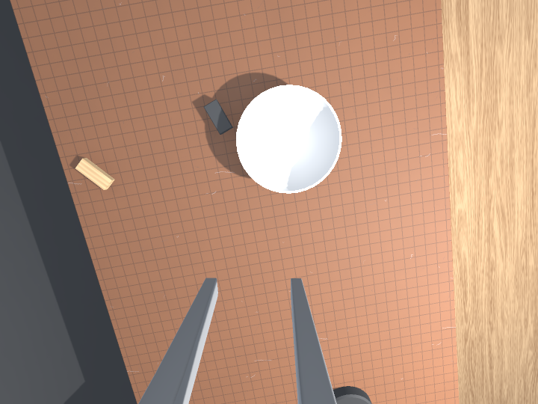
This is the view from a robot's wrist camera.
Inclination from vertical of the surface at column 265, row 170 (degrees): 44
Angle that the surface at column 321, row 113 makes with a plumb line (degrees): 35
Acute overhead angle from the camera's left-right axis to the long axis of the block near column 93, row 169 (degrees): 40
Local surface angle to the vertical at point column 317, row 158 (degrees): 46
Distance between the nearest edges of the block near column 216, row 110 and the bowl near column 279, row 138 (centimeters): 2
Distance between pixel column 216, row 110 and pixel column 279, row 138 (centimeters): 9
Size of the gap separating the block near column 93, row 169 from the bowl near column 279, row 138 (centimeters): 19
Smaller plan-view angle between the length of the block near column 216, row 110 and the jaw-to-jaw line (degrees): 61
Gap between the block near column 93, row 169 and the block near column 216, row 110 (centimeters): 17
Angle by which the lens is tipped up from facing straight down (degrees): 12
